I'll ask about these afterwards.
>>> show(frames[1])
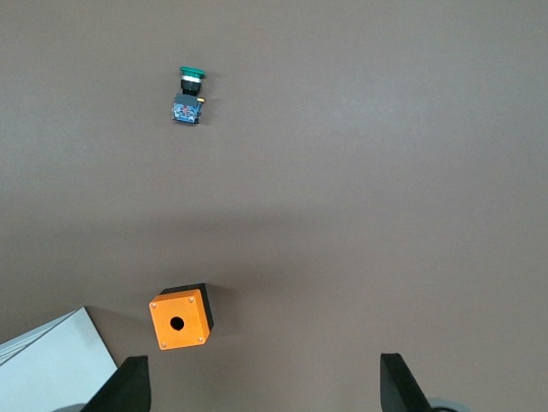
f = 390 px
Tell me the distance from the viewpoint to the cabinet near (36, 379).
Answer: roughly 51.0 centimeters
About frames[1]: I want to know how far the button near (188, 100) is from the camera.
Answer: roughly 58.9 centimeters
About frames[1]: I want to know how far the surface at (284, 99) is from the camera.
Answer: roughly 59.9 centimeters
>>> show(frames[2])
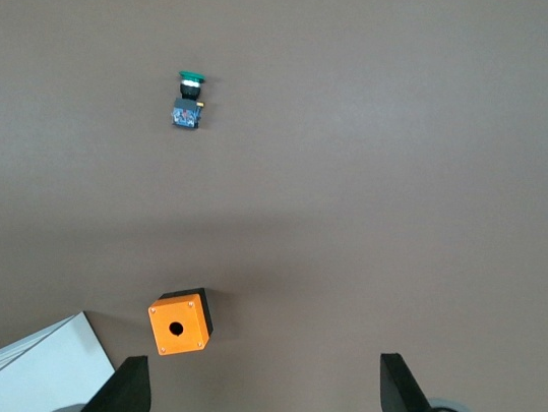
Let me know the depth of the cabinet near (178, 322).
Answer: roughly 59.3 centimeters
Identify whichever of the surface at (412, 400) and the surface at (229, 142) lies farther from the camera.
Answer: the surface at (229, 142)
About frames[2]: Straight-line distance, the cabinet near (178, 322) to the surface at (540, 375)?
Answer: roughly 59.3 centimeters
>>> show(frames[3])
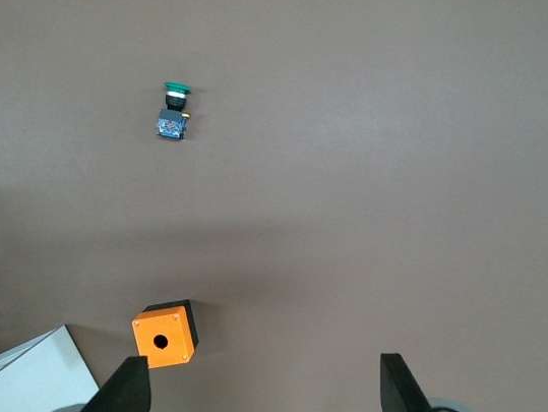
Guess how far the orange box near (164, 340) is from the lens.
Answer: roughly 59.4 centimeters
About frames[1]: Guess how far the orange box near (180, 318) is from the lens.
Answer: roughly 60.9 centimeters
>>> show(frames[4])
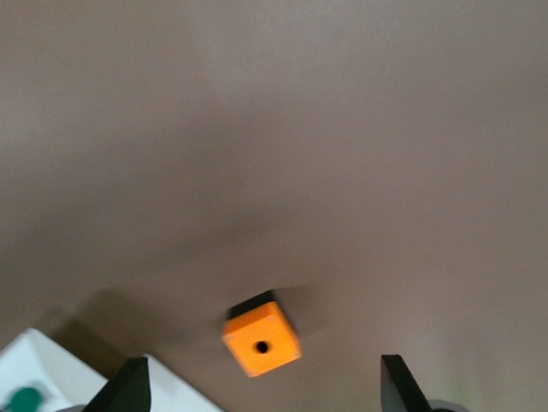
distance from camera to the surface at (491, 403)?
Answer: roughly 63.6 centimeters
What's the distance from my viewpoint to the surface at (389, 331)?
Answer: roughly 58.2 centimeters
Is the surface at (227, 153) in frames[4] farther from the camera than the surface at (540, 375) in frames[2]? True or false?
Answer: false
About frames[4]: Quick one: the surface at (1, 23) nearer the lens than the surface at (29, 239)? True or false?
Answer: true
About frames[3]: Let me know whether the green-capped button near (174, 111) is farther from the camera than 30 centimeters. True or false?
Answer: true
